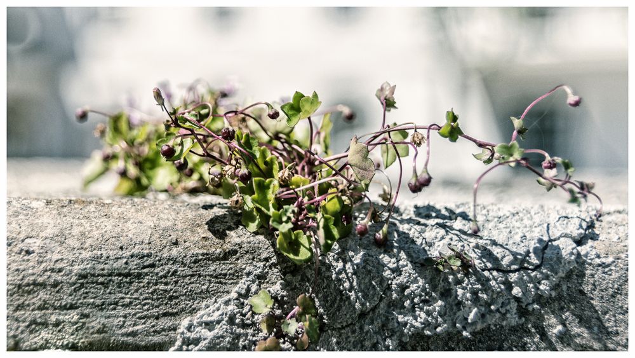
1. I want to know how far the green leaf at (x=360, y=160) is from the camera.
314 mm
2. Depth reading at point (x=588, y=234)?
346 mm
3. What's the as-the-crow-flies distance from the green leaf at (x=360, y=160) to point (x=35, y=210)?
154 mm
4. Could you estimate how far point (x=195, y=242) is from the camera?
330 mm
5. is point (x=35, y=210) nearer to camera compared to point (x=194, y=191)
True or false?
true
